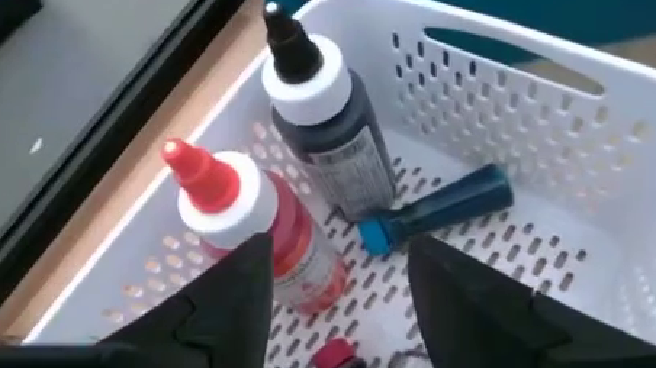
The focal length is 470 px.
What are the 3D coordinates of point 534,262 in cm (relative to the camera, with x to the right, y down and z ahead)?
(8.5, 3.3, 19.9)

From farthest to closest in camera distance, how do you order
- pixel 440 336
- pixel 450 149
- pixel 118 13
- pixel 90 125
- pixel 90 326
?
pixel 118 13
pixel 90 125
pixel 450 149
pixel 90 326
pixel 440 336

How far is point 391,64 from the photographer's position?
0.653 feet

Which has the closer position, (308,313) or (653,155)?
(653,155)

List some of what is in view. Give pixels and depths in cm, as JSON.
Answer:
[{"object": "red-capped bottle", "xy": [247, 207], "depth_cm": 13.2}, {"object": "basket", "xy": [646, 129], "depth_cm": 14.7}, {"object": "black-capped bottle", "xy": [327, 115], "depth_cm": 15.4}]

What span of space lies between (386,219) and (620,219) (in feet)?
0.289

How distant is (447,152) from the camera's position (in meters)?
0.225

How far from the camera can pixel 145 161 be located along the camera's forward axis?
0.279m

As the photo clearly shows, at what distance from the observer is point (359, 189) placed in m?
0.193

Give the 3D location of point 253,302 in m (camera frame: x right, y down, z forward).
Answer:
(-0.013, 0.021, 0.082)

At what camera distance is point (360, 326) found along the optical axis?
8.04 inches

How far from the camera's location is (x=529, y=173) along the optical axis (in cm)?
19.8

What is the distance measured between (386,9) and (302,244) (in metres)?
0.092

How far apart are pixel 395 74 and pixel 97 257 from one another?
137 millimetres

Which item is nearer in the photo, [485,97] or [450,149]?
[485,97]

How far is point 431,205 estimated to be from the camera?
20.5 centimetres

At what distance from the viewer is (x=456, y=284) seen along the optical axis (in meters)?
0.081

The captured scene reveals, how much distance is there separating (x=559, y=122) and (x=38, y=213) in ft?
0.876
